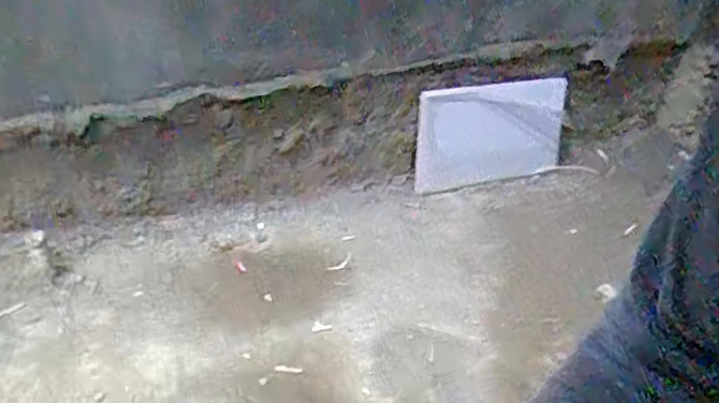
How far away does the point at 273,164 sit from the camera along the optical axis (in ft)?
4.026

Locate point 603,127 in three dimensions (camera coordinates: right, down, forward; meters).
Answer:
(0.574, -0.175, 1.511)

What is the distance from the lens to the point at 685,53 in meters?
1.538

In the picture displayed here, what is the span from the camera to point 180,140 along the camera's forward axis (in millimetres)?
1118

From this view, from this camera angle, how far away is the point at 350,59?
3.610ft

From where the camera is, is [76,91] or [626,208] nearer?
[76,91]

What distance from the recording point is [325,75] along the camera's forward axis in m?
1.119

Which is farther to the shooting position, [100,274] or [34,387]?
[100,274]

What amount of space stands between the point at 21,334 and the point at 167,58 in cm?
45.2

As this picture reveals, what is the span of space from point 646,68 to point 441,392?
0.999 meters

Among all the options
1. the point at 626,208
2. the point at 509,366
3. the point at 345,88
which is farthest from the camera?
the point at 626,208

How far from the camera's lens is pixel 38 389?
831 millimetres

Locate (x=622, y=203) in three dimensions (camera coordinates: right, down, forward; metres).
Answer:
(0.553, 0.003, 1.349)

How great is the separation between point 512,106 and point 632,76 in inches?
13.11

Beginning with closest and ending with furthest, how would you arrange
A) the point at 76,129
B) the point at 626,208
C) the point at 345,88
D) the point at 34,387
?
the point at 34,387
the point at 76,129
the point at 345,88
the point at 626,208

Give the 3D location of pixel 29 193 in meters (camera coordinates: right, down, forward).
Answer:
(-0.559, -0.014, 1.089)

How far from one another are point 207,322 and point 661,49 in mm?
1207

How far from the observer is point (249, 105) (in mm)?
1141

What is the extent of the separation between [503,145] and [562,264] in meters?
0.331

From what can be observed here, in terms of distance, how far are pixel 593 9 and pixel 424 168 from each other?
19.21 inches

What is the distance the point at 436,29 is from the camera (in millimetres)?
1167

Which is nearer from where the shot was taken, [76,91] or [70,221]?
[76,91]

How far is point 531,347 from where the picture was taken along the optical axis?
0.990 meters
